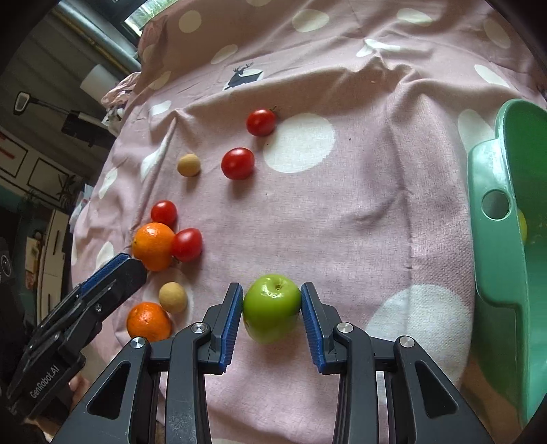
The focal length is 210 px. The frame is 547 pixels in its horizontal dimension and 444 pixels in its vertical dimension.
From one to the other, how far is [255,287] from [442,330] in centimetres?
10.5

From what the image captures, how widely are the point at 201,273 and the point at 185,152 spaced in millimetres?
150

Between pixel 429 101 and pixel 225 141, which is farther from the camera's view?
pixel 225 141

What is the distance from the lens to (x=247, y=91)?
188mm

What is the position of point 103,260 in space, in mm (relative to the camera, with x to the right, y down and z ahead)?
(-261, 40, 246)

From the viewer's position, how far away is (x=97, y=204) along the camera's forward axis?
310mm

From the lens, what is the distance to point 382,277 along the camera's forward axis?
109mm

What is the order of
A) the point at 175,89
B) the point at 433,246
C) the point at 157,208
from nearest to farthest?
the point at 433,246 < the point at 157,208 < the point at 175,89

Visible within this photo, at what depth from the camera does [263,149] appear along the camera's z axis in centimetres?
19.0

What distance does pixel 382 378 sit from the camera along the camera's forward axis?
0.087 m

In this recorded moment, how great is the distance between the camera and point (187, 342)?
0.222 ft

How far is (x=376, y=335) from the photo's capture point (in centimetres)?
9.8

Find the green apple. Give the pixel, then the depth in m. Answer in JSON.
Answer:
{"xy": [272, 313], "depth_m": 0.103}

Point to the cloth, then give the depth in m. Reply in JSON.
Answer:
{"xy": [359, 212], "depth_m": 0.133}

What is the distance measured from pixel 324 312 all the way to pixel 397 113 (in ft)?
0.471

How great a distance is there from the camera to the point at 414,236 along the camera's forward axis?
0.338 feet

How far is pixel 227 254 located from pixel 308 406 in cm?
12.7

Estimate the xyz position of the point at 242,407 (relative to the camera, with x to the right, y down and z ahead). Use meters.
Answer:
(-0.018, 0.102, 0.093)

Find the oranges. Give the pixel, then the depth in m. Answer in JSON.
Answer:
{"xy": [153, 247], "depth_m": 0.160}

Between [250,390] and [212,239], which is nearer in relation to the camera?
[250,390]
